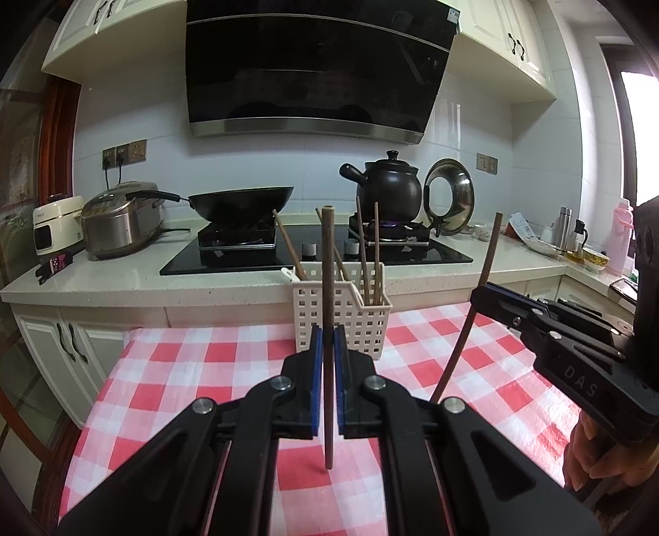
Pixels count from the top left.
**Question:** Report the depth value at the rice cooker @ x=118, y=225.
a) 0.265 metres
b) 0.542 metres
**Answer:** b)

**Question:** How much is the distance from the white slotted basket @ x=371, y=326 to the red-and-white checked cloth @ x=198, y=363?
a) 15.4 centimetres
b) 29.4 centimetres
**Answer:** b)

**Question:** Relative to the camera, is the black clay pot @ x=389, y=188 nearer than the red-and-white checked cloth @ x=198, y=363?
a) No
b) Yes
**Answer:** a)

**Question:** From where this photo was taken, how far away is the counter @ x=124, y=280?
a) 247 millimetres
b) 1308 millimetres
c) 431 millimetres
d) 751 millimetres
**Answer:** c)

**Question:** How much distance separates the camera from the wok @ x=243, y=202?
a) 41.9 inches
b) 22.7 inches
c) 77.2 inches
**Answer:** b)

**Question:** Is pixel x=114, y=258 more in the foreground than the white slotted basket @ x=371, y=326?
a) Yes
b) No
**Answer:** b)

